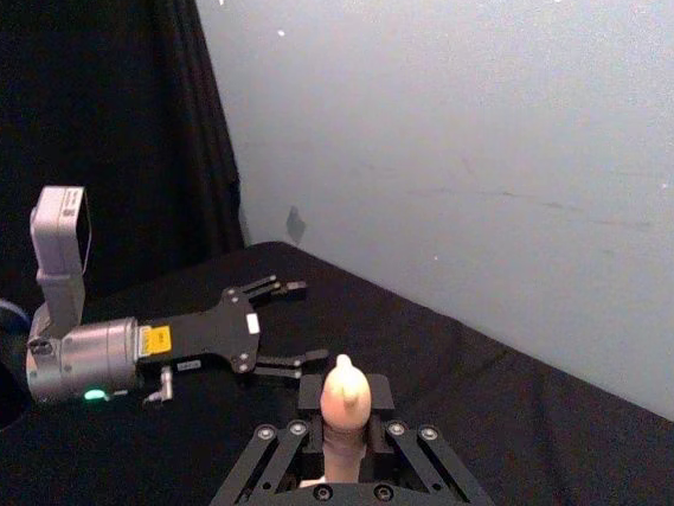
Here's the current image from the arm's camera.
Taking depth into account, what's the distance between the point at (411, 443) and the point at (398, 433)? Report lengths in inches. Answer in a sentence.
Going straight from the point at (411, 443) to the point at (398, 433) covers 0.2 in.

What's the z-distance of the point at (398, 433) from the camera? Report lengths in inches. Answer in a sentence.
In camera coordinates, the point at (398, 433) has a depth of 5.3 in.

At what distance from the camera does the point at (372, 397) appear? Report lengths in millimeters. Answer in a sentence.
The range from the camera to the point at (372, 397) is 145 mm.

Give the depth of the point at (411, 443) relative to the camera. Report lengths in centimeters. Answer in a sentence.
From the viewpoint of this photo, the point at (411, 443) is 13.0 cm away.

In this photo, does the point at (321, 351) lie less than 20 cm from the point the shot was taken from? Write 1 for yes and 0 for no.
0

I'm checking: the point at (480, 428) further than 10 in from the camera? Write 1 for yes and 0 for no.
1

